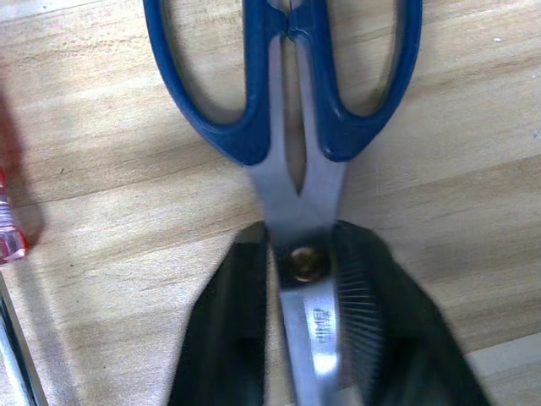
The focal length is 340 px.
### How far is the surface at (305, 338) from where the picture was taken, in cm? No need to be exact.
10

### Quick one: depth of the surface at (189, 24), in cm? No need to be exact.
10

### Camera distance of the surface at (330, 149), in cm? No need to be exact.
10

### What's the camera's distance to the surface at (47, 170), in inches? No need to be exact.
4

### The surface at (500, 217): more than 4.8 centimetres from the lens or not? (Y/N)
Y

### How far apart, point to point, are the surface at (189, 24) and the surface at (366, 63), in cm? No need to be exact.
5

